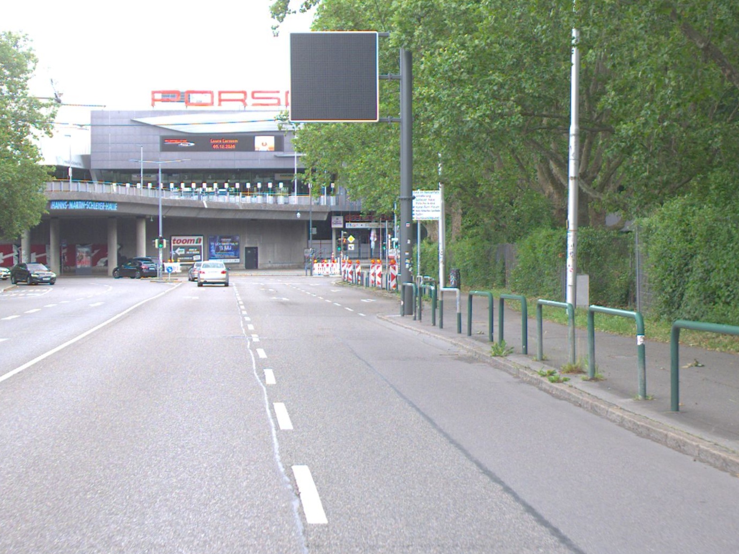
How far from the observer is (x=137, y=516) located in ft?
36.0

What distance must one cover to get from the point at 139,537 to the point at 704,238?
83.9 ft

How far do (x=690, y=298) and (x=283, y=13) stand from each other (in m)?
28.5

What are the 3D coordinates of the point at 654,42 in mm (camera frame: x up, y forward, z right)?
(4912, 38872, 6007)

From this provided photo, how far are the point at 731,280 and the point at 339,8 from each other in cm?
2466

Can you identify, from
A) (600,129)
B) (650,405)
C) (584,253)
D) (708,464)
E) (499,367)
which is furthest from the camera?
(584,253)

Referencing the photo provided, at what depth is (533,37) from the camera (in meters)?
39.7

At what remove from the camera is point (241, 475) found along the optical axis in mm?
13232

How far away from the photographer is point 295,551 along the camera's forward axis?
9871mm

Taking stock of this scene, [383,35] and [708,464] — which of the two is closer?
[708,464]

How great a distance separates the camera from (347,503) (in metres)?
11.7

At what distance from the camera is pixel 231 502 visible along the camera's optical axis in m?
11.7

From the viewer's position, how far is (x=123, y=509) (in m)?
11.3

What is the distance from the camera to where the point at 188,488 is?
12371mm

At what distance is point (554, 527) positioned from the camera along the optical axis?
35.8 feet

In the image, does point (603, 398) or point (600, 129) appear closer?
point (603, 398)

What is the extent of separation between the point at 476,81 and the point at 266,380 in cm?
2425

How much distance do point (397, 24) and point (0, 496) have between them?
43148 mm

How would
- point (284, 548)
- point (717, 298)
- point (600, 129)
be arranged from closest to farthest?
1. point (284, 548)
2. point (717, 298)
3. point (600, 129)

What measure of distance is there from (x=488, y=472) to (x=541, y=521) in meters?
2.57

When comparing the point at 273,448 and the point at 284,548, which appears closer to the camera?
the point at 284,548

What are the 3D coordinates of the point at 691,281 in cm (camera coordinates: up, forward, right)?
(-8, 3521, 615)

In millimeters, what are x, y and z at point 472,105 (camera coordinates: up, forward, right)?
(4161, 45037, 2501)
